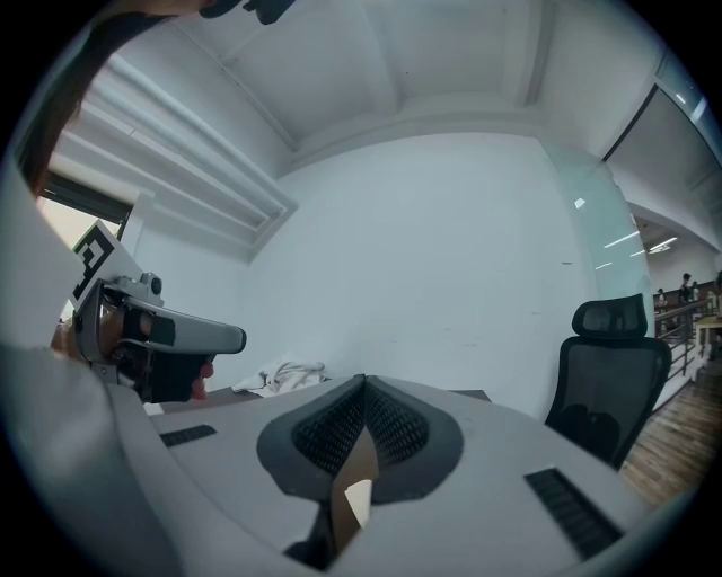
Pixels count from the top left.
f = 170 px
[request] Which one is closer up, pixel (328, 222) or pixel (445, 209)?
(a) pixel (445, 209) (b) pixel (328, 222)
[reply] a
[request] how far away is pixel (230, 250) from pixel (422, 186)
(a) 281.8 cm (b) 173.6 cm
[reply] b
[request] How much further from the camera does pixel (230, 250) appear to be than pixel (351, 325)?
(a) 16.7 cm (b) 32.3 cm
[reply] b
